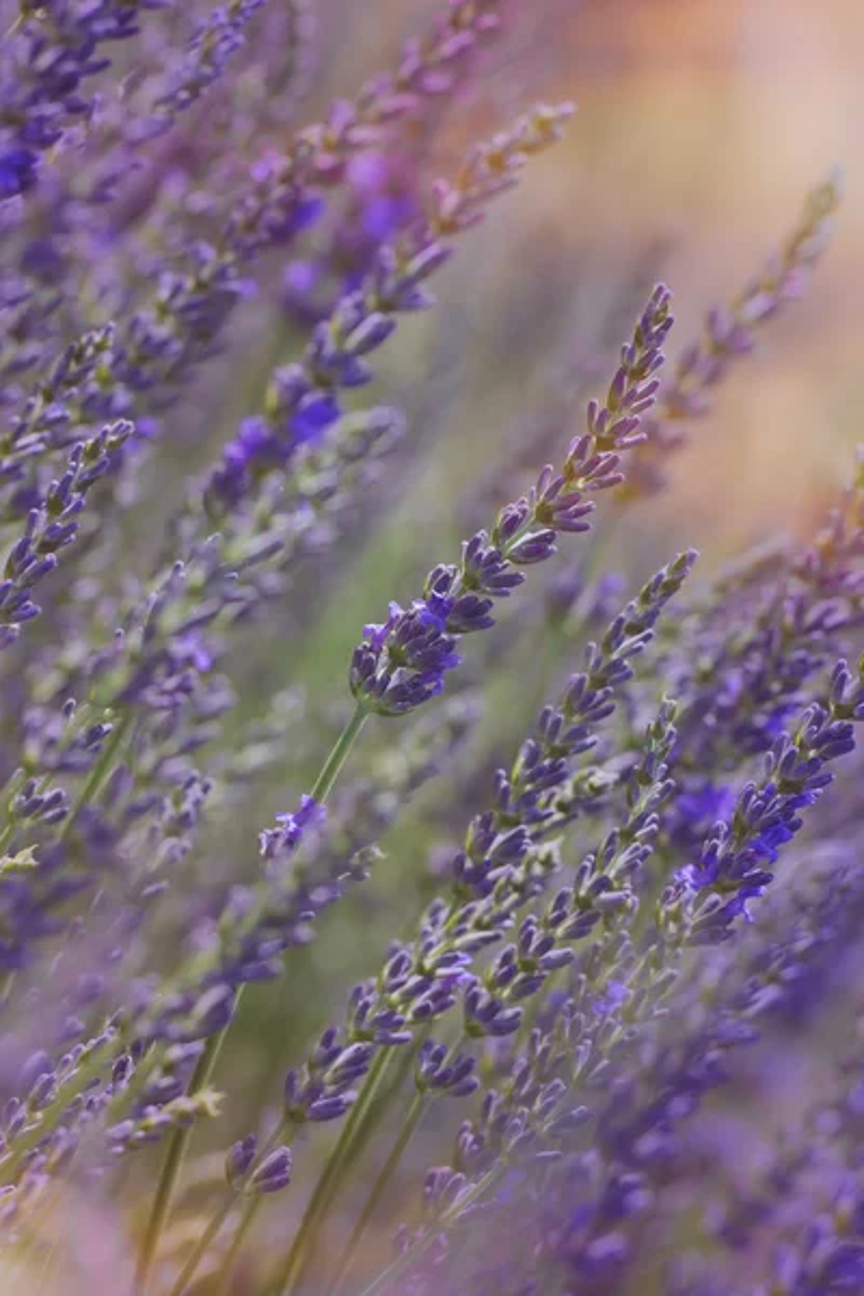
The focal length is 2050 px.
Which object, the surface at (862,1096) or the surface at (16,605), has more distance to the camera? Answer in JSON. Answer: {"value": "surface at (862,1096)"}
Estimate how far from the lens the lavender flower spike at (510,543) is. Measure in cm. Answer in JSON. Answer: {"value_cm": 26.3}
Is distance camera to the surface at (320,1098) smaller than 40 cm? Answer in JSON. Answer: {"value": true}
Looking at this photo, what's the depth of the surface at (27,348), in cm? Answer in JSON. Answer: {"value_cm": 30.9}
how far is the lavender flower spike at (510,543) from the surface at (320,1098) in real life
Measure in cm. Answer in JSON. Answer: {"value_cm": 7.9}
Tell me the distance between the surface at (862,1096) and the surface at (16,605). Measure in cm. Answer in JSON. Answer: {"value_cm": 16.4}
